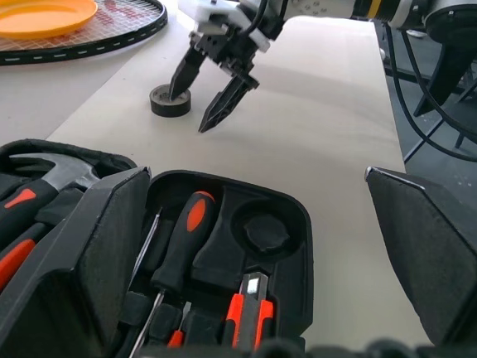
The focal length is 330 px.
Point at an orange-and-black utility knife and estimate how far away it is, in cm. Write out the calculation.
Pixel: (251, 313)
Edges: (229, 307), (273, 315)
Size in pixels = √((273 − 229)² + (315 − 307)²) = 45 px
True size ≈ 2.9 cm
Distance = focal length × true size ÷ size in pixels = 330 × 2.9 ÷ 45 = 21.3 cm
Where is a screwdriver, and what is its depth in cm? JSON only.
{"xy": [194, 223], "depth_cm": 25.3}
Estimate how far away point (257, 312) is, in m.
0.212
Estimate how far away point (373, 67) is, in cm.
53.4
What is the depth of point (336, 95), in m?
0.458
